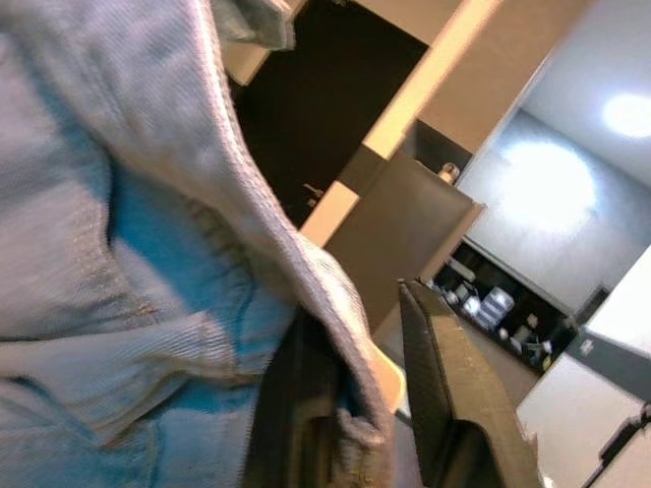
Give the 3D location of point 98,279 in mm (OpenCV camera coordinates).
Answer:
(-55, 10, 99)

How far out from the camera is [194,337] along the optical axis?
9.5 cm

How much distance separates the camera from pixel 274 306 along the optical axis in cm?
9.6

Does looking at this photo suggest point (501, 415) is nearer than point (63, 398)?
Yes

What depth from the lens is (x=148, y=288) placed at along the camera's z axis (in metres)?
0.099

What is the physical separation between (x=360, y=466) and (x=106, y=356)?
0.210ft

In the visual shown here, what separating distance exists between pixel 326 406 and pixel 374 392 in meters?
0.012

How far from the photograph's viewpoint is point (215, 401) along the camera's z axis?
3.89 inches

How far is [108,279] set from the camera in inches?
3.88

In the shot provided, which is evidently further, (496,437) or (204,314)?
(204,314)

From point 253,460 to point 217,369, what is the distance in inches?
1.21

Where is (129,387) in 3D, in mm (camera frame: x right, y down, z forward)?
(-47, 35, 97)

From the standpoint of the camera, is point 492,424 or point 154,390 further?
point 154,390

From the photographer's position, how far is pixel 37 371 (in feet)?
0.335

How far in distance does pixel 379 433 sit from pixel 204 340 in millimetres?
44

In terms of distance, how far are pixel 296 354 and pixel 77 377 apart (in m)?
0.059

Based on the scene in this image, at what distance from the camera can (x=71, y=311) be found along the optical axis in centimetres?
10.5

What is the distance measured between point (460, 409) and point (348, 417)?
0.021 metres

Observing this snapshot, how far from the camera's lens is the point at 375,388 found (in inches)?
3.07

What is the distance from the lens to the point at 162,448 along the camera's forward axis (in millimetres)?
99

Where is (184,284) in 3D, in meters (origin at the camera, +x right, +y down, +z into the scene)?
(-0.034, 0.011, 0.099)
